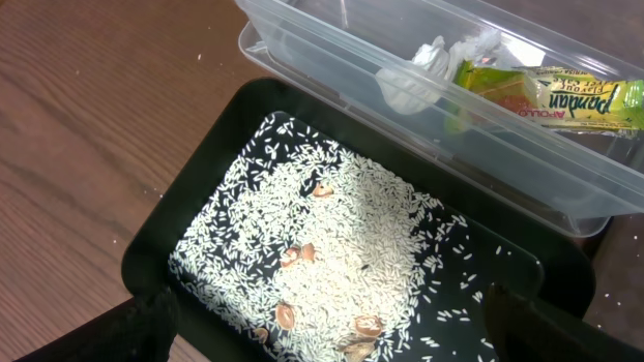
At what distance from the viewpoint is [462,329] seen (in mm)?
232

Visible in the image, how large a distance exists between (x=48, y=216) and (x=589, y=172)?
1.348 feet

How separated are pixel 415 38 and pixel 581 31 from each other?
13.3 cm

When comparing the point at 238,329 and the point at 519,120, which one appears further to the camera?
the point at 238,329

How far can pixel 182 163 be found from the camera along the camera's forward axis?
0.298 meters

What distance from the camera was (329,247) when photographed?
10.14 inches

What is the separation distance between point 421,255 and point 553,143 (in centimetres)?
12.0

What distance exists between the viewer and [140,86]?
1.066 feet

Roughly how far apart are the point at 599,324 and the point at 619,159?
0.116 metres

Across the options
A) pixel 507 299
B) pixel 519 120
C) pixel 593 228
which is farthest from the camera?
pixel 593 228

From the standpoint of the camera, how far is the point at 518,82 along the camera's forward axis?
0.814 ft

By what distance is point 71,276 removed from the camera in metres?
0.290

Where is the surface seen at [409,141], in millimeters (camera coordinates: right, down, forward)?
(68, -31, 260)

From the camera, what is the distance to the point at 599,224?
0.738 ft

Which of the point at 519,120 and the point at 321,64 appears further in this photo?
the point at 321,64

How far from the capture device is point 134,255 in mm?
246

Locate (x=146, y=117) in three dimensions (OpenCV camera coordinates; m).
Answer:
(-0.164, -0.059, 0.315)

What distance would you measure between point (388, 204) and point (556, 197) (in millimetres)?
110

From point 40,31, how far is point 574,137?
1.698 feet

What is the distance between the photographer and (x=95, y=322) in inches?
2.78

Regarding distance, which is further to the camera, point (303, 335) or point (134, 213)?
point (134, 213)

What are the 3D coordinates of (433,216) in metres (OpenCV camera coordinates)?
(0.084, 0.027, 0.251)

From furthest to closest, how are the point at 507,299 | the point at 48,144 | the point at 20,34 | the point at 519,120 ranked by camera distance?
the point at 20,34
the point at 48,144
the point at 519,120
the point at 507,299
